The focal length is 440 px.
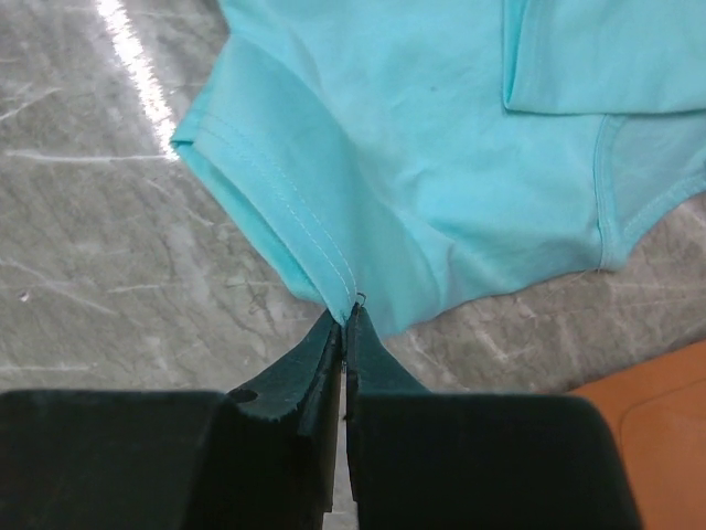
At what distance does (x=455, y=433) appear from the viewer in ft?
0.10

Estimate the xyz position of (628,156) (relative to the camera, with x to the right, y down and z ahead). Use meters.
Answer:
(0.164, -0.065, 0.264)

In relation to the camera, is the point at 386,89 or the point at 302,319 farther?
the point at 302,319

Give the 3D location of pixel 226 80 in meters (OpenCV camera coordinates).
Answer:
(-0.055, -0.074, 0.176)

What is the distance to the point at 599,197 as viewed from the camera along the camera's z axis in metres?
0.25

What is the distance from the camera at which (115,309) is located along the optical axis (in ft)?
0.85

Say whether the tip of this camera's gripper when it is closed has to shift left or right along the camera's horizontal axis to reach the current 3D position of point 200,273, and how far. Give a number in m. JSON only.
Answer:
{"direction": "left", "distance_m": 0.091}

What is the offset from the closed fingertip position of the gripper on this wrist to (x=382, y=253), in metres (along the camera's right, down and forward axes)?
(0.015, -0.023, 0.053)

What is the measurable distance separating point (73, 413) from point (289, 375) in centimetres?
5.5

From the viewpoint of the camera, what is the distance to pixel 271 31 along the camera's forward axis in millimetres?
231

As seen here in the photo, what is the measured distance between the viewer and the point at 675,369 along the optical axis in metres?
0.25

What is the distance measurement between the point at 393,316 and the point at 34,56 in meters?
0.24

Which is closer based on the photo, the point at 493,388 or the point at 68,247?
the point at 68,247

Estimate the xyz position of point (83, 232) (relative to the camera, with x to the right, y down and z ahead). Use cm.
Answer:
(-16.2, -1.8, 25.0)

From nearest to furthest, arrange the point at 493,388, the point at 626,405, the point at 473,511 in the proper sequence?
the point at 473,511
the point at 626,405
the point at 493,388

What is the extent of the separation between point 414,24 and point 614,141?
14.0 cm

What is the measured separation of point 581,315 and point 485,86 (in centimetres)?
15.6

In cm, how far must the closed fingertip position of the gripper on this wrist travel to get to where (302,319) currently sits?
12.4

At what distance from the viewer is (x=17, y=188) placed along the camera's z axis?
24.4cm

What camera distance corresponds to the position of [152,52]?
0.774ft

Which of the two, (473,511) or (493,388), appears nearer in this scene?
(473,511)

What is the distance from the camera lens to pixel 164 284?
0.26 m

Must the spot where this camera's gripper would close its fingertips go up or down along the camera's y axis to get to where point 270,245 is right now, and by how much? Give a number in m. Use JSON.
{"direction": "up", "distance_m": 0.025}

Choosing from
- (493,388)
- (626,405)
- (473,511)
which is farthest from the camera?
(493,388)

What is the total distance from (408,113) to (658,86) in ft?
0.50

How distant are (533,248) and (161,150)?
0.723 feet

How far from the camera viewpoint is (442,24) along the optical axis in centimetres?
23.9
